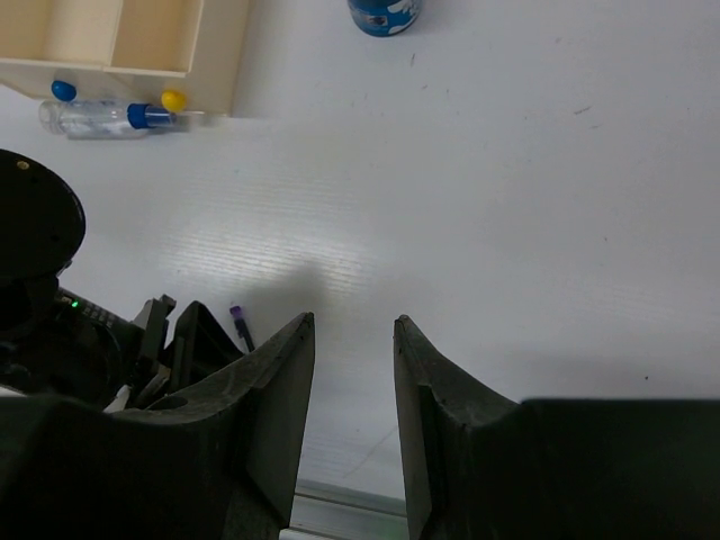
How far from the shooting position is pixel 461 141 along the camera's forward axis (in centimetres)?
37.0

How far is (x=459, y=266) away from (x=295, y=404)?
0.850 ft

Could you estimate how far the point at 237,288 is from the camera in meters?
0.390

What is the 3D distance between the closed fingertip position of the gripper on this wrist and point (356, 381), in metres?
0.230

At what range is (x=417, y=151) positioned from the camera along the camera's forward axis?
37.5cm

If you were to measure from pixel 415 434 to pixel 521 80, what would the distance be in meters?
0.358

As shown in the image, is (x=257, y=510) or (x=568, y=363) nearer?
(x=257, y=510)

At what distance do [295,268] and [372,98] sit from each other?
16.3 centimetres

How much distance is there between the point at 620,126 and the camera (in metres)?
0.350

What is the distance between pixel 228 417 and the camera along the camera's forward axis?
0.068 meters

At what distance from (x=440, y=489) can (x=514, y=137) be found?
1.145ft

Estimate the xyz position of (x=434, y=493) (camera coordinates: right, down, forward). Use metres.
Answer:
(0.009, 0.033, 0.063)

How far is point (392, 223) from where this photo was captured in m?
0.373

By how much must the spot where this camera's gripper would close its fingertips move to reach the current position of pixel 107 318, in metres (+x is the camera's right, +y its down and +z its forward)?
(-0.139, 0.010, 0.093)

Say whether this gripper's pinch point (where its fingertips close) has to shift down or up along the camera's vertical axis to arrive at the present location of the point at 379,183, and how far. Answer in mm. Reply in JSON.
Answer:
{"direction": "up", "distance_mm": 90}

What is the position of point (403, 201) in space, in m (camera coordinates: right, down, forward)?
(0.028, -0.055, 0.373)

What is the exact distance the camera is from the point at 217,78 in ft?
1.234

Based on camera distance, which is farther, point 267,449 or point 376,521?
point 376,521

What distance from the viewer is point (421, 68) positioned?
1.250ft

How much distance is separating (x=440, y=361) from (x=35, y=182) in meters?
0.183

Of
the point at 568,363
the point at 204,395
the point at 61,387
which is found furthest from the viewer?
the point at 568,363

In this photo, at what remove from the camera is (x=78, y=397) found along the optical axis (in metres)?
0.225

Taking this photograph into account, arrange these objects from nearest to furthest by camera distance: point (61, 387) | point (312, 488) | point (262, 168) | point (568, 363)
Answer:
point (61, 387) → point (568, 363) → point (312, 488) → point (262, 168)

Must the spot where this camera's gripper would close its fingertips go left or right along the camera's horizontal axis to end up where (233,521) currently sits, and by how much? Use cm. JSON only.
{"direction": "left", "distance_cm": 1.7}

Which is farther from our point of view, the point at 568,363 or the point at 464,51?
the point at 464,51

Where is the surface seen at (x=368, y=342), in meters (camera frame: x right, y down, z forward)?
(-0.001, 0.063, 0.367)

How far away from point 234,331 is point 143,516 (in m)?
0.350
